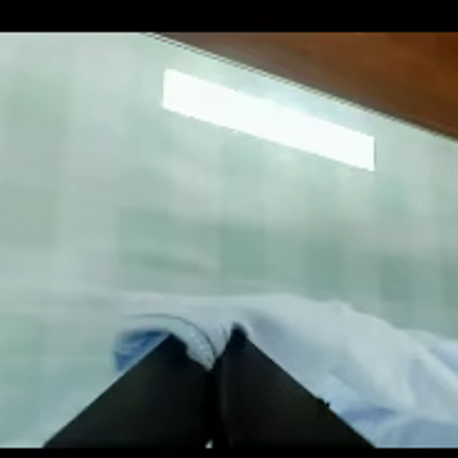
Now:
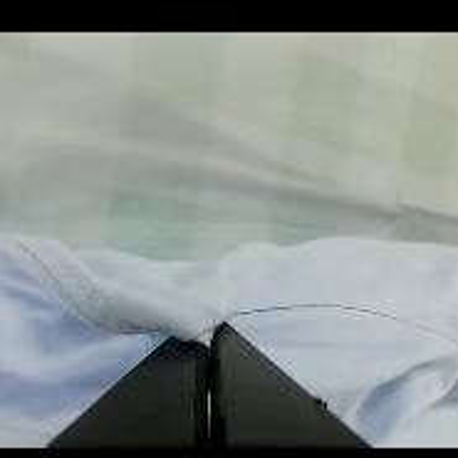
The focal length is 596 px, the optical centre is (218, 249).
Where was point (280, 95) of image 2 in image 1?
[109, 228]
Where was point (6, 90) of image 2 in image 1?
out of view
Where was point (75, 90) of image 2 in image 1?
out of view
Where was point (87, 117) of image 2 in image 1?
out of view
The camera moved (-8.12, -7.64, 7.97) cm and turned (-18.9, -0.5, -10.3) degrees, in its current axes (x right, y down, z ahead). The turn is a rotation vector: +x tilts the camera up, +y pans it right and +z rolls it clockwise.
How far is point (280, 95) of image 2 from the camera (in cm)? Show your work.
Same point in image 1: (109, 228)
Lens distortion: small
Without the rotation = (109, 228) rotated by (18.9, 0.5, 10.3) degrees = (131, 2)
Disparity in x = 131 - 280 = -149 px
Pixels from centre = 131 - 218 = -87 px
Depth = (focal length * move right - pixels from centre * move ahead) / disparity = (596 * (-8.12) - (-87) * 7.97) / (-149) = (-4839.52 - (-693.39)) / (-149) = -4146.13 / (-149) = 27.8 cm
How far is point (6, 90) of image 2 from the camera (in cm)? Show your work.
Same point in image 1: out of view, so can't triangulate
Depth ~ 21.4 cm
